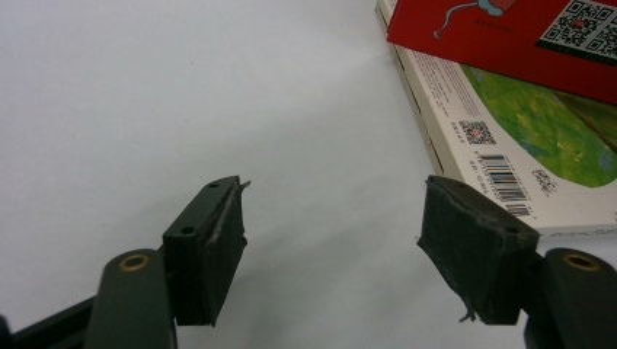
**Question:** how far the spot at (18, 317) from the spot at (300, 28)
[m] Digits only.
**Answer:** 0.195

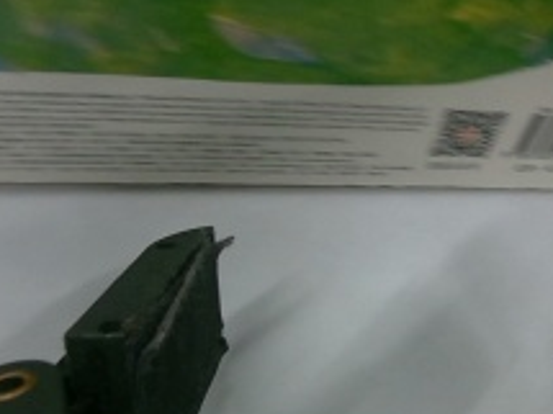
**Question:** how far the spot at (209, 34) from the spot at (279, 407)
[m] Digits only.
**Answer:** 0.071

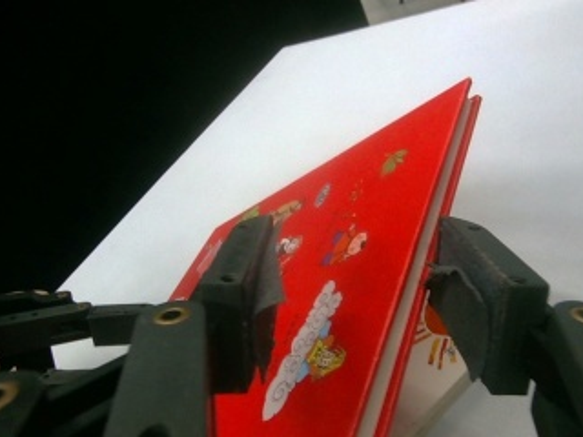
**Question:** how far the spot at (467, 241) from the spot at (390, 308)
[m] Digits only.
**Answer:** 0.023

